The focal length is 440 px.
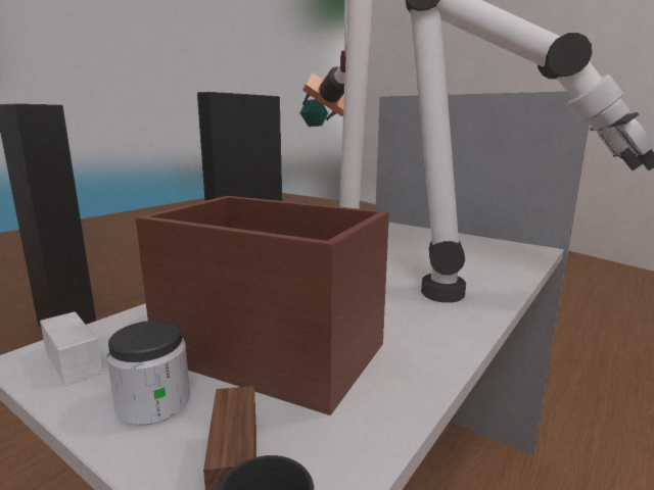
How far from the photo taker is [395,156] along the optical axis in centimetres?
148.2

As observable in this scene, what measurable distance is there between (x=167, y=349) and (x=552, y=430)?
5.009 ft

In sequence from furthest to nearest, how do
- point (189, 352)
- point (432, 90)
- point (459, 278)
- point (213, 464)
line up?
point (459, 278) > point (432, 90) > point (189, 352) > point (213, 464)

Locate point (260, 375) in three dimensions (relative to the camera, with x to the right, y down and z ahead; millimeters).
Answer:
(-88, 171, 575)

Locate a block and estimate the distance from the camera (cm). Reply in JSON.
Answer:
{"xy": [314, 113], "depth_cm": 133.6}

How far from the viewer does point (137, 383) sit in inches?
19.63

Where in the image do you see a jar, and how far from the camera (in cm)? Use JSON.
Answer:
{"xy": [148, 372], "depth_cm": 49.8}

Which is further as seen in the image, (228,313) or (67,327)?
(67,327)

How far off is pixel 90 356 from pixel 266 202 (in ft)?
1.126

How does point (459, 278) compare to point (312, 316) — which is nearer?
point (312, 316)

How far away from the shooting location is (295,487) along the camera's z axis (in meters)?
0.354

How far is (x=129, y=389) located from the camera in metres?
0.501

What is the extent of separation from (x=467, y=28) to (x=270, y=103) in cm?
120.0

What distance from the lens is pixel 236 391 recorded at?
1.591ft

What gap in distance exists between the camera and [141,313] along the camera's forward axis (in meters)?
0.817

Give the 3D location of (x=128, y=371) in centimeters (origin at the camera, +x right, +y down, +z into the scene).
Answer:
(-22.5, 14.3, 49.4)

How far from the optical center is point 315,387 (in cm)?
53.9

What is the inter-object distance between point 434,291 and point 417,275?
157 millimetres

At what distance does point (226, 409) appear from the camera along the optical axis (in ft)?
1.490
